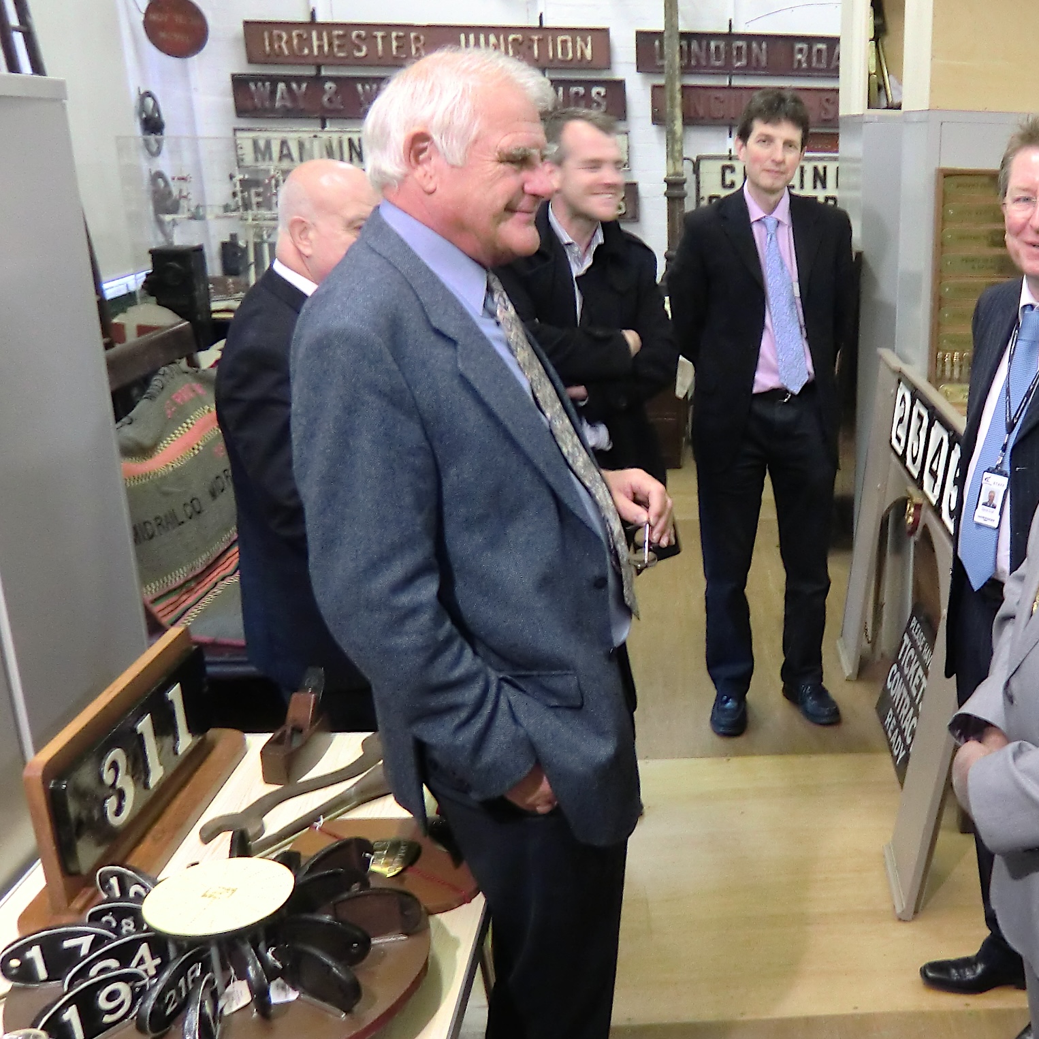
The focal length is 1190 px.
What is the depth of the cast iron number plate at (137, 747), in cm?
174.8
